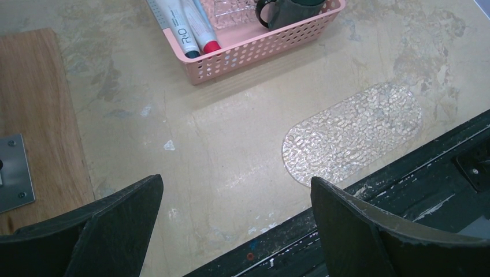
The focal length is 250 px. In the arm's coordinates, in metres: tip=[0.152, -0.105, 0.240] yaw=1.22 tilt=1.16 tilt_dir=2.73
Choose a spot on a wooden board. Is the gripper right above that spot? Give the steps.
Wooden board: pixel (34, 115)
Spot straight below the gripper: (223, 204)
Offset right in the image ≈ -0.277 m
Offset up in the image ≈ 0.122 m
Image right, in the arm's axes = (cos(yaw), sin(yaw)) = (cos(1.22), sin(1.22)) = (0.344, 0.939)
Image up, in the arm's axes = (-sin(yaw), cos(yaw)) = (-0.939, 0.344)
Move = offset right · image right + offset up · image up = -0.277 · (0.344, 0.939) + 0.122 · (-0.939, 0.344) = (-0.210, -0.218) m
New position = tip + move = (0.152, -0.105) + (-0.210, -0.218) = (-0.058, -0.323) m
Distance to move = √((-0.210)² + (-0.218)²) = 0.303 m
Lined up (within 0.02 m)? 0.303 ≥ 0.02, so no
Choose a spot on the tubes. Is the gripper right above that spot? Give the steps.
Tubes: pixel (193, 29)
Spot straight below the gripper: (223, 204)
Offset right in the image ≈ -0.060 m
Offset up in the image ≈ 0.285 m
Image right, in the arm's axes = (cos(yaw), sin(yaw)) = (cos(1.22), sin(1.22)) = (0.344, 0.939)
Image up, in the arm's axes = (-sin(yaw), cos(yaw)) = (-0.939, 0.344)
Move = offset right · image right + offset up · image up = -0.060 · (0.344, 0.939) + 0.285 · (-0.939, 0.344) = (-0.288, 0.042) m
New position = tip + move = (0.152, -0.105) + (-0.288, 0.042) = (-0.136, -0.063) m
Distance to move = √((-0.288)² + 0.042²) = 0.291 m
Lined up (within 0.02 m)? 0.291 ≥ 0.02, so no
